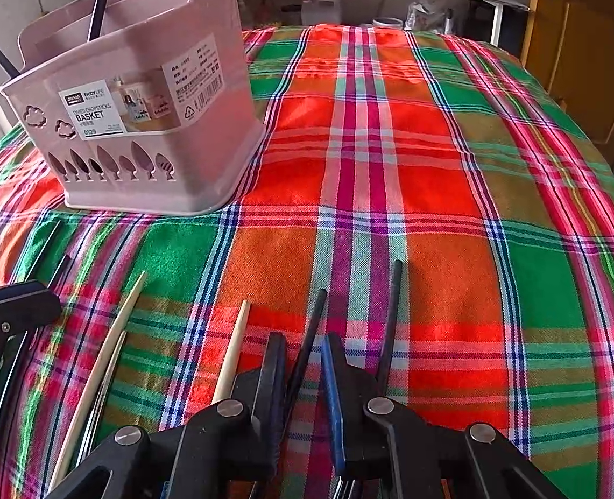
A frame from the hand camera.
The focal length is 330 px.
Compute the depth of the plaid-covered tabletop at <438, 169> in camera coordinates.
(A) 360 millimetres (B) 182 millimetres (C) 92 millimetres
(B) 182 millimetres
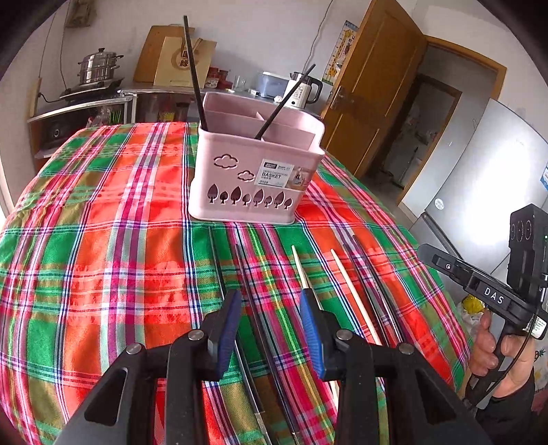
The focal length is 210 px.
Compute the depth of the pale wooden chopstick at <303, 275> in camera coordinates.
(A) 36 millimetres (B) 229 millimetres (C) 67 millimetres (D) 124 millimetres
(B) 229 millimetres
